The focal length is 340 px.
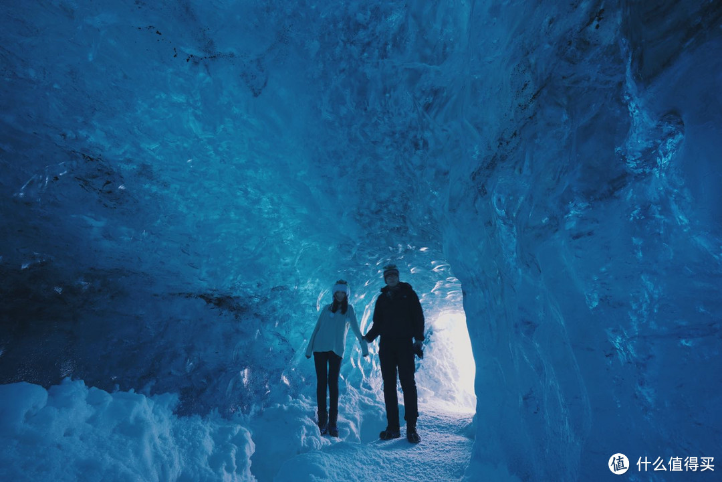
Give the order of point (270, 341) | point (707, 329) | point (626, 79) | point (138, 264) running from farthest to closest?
point (270, 341)
point (138, 264)
point (626, 79)
point (707, 329)

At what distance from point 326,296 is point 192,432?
3414 millimetres

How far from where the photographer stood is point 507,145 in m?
2.73

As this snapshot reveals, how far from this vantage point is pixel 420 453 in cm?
291

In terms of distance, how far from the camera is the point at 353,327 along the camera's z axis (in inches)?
162

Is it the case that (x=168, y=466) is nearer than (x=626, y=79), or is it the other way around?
(x=626, y=79)

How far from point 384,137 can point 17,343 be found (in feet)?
13.7

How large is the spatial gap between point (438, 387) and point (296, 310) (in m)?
4.97

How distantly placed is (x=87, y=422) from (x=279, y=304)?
3.03 metres

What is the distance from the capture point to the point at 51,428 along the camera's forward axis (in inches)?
86.7

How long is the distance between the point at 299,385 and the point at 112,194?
3.55m

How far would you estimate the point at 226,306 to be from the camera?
192 inches

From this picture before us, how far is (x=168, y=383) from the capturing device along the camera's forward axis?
12.1ft

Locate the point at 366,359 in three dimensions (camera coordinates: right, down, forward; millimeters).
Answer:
(116, 2403, 6918)

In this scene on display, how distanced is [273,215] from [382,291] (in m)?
1.91

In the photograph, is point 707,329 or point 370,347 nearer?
point 707,329

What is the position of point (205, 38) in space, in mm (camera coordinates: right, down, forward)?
(-1440, -1873, 3146)

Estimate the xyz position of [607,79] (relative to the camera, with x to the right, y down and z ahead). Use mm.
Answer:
(1462, -958, 2016)

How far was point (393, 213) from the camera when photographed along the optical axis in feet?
17.1

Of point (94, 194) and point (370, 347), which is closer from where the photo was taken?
point (94, 194)

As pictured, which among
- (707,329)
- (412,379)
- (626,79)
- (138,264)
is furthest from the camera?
(138,264)

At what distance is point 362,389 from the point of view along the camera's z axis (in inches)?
243

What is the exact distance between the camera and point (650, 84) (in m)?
1.77
